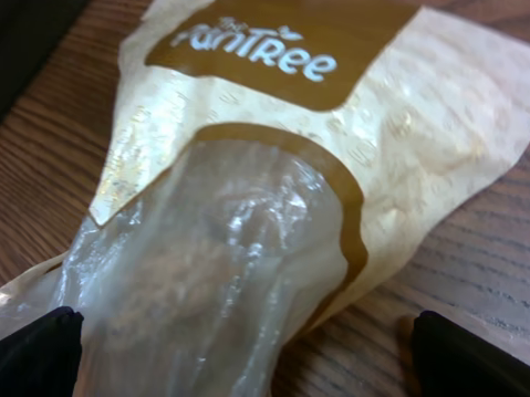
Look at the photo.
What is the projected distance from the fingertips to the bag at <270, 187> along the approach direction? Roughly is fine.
about 0.01 m
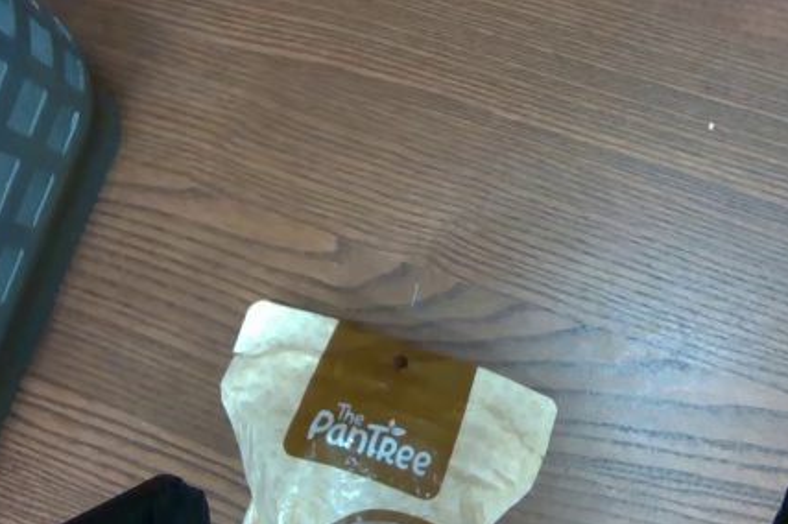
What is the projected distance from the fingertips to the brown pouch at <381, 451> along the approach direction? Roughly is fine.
about 0.13 m
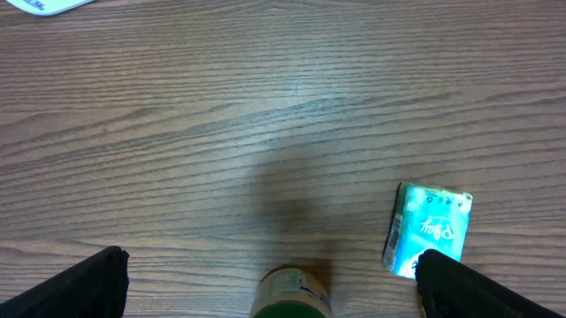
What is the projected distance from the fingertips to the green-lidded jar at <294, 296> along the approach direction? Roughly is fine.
about 0.07 m
